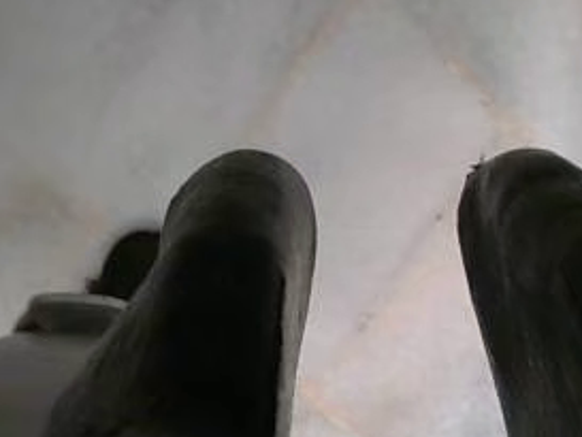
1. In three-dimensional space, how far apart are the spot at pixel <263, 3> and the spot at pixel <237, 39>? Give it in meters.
Around 0.031 m.
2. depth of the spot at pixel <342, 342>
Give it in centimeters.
63.3 cm, roughly.
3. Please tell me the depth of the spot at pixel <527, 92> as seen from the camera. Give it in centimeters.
Depth: 62.8 cm.
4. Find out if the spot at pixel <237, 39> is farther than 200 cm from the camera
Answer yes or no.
no
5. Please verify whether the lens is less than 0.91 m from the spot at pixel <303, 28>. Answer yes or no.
yes
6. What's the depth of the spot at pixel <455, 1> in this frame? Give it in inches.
About 24.5 in.
